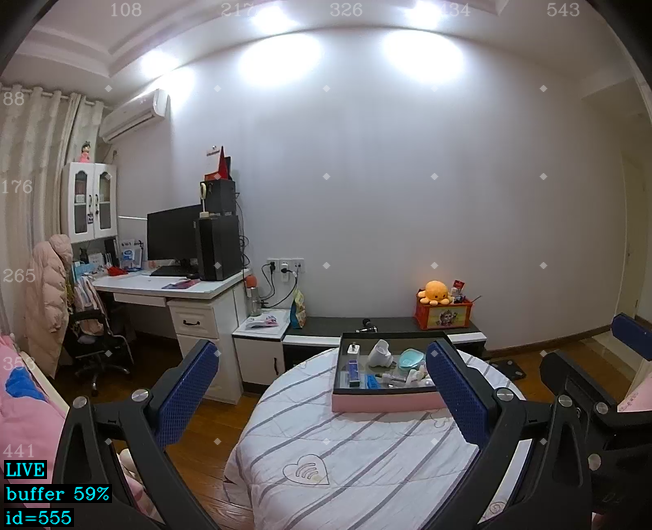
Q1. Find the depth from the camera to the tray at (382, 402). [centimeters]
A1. ~41 cm

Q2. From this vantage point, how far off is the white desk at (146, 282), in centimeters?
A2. ~135 cm

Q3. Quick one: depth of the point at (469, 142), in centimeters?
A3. ~131 cm

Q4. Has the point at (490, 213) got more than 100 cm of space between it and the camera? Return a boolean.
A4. true

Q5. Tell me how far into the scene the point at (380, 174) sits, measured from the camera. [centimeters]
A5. ~144 cm

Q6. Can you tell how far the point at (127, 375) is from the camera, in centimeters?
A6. ~141 cm

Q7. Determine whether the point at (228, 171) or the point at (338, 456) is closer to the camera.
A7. the point at (338, 456)

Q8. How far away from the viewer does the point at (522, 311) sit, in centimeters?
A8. ~146 cm

